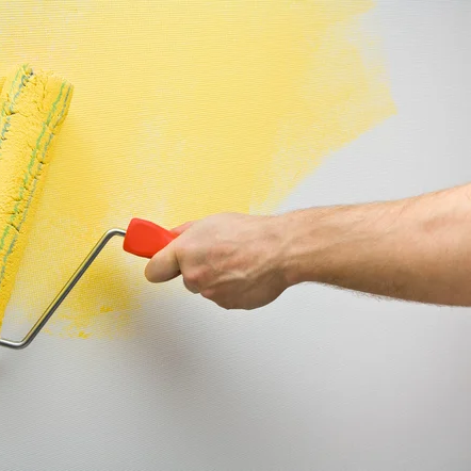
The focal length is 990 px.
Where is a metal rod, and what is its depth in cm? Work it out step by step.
Position in the image: (60, 294)
Opposite edges: (10, 347), (119, 229)
Size in the image = sqrt((119 - 10)^2 + (347 - 229)^2) = 161 px
Actual size: about 14.9 cm
Distance = focal length * actual size / size in the image = 990 * 14.9 / 161 = 91.6 cm
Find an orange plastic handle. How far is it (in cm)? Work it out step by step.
Position in the image: (146, 238)
Opposite edges: (125, 238), (177, 236)
Size in the image = sqrt((177 - 125)^2 + (238 - 236)^2) = 52 px
Actual size: about 4.7 cm
Distance = focal length * actual size / size in the image = 990 * 4.7 / 52 = 89.5 cm
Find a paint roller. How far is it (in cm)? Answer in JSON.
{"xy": [15, 213], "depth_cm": 89.5}
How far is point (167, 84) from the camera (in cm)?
100.0
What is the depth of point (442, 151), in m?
1.134
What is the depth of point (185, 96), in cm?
100.8
